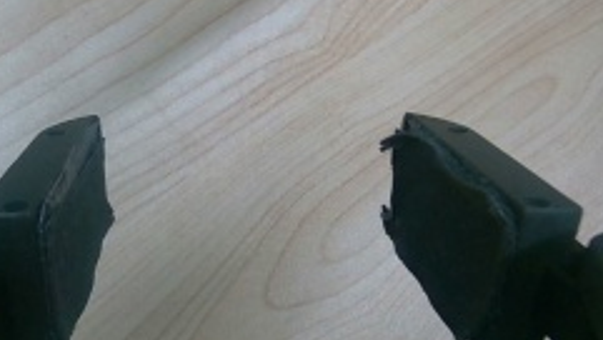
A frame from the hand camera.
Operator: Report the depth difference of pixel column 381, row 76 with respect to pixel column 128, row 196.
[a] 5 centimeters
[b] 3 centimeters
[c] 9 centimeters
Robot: b
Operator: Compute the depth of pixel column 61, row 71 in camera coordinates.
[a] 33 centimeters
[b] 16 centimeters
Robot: b
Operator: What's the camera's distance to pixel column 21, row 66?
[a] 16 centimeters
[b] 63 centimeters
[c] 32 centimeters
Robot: a
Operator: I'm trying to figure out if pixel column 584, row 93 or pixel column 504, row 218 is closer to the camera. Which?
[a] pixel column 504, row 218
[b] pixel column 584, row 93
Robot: a
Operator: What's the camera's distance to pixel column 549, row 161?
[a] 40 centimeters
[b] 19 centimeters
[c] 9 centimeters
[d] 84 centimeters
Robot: b
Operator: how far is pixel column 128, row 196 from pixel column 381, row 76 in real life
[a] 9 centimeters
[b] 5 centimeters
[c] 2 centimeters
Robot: a
